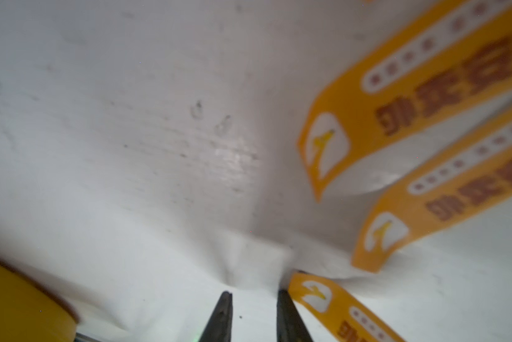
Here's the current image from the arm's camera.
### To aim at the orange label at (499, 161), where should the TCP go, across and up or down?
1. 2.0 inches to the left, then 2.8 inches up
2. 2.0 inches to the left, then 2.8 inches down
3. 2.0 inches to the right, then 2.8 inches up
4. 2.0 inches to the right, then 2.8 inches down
3.

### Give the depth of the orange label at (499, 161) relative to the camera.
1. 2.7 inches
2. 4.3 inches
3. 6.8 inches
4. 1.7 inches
4.

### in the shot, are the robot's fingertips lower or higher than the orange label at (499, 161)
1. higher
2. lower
2.

